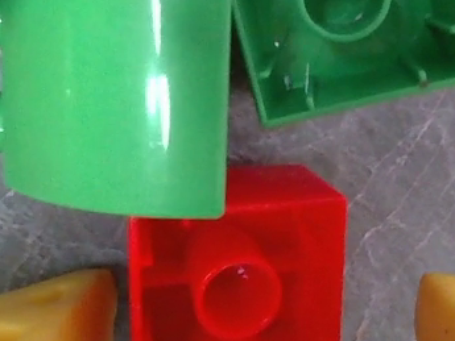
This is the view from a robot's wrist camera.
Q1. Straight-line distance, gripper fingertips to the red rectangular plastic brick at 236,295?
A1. From the end effector fingertips to the red rectangular plastic brick at 236,295 it is 0.022 m.

